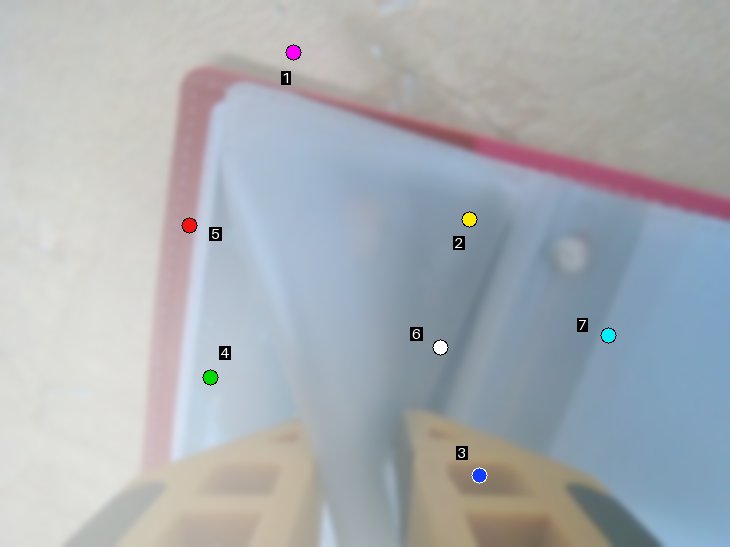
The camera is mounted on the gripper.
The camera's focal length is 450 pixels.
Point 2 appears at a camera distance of 0.08 m.
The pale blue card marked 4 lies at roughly 0.11 m from the camera.
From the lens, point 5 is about 0.10 m away.
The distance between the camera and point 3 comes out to 0.07 m.
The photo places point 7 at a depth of 0.08 m.
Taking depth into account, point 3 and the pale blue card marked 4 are 0.07 m apart.
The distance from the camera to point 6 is 0.09 m.
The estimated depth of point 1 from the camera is 0.09 m.
